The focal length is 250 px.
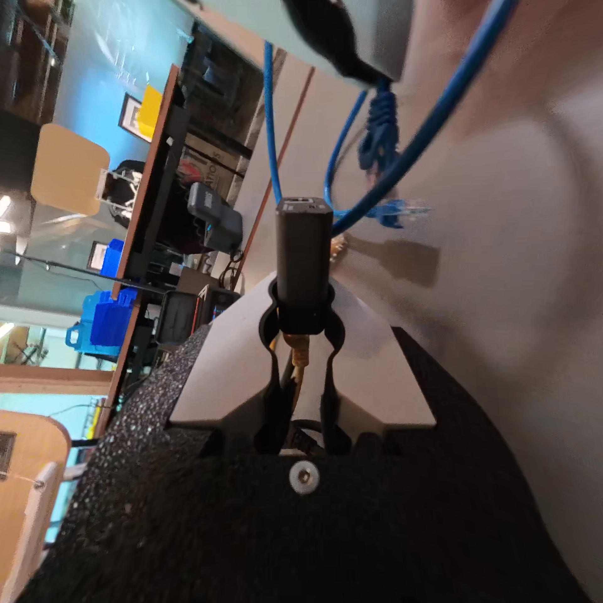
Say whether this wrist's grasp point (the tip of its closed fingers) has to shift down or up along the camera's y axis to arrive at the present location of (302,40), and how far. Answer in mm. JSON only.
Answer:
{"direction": "up", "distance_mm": 66}

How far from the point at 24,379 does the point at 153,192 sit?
2.04 metres

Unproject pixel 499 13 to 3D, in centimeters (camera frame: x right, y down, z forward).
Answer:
(5.5, -8.0, 7.1)

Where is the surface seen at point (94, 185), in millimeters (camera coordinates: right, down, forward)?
(-1009, -567, 1232)

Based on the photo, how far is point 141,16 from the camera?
2.63 metres

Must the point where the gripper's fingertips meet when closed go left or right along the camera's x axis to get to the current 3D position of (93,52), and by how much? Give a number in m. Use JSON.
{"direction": "left", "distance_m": 2.108}

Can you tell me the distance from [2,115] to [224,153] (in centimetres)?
285.7

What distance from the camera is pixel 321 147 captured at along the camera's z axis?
0.27 m

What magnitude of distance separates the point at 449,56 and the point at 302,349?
0.669 ft

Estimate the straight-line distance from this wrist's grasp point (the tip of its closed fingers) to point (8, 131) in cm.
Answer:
156.1

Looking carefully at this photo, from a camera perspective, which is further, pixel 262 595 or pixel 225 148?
pixel 225 148

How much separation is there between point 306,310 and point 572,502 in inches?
4.09

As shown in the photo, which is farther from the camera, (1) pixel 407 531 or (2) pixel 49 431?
(2) pixel 49 431

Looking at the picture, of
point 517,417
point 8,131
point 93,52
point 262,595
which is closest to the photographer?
point 262,595

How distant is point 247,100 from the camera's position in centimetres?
332.7

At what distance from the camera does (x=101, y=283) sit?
3.23 m

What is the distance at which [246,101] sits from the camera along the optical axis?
3.33 meters

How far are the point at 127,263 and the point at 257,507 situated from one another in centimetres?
166.0

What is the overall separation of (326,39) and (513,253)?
106 millimetres

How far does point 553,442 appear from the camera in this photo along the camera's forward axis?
8.5 cm

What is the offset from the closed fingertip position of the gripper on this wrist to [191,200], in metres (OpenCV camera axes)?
(-0.162, -0.132, 0.218)

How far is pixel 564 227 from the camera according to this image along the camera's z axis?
95 mm

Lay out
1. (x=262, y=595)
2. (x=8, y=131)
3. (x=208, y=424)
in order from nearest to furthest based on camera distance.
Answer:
(x=262, y=595), (x=208, y=424), (x=8, y=131)

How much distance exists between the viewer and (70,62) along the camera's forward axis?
8.271 ft

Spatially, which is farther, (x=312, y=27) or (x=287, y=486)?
(x=312, y=27)

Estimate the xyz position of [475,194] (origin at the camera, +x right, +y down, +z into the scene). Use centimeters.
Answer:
(8.6, -5.3, 12.5)

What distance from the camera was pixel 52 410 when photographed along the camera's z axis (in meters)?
3.45
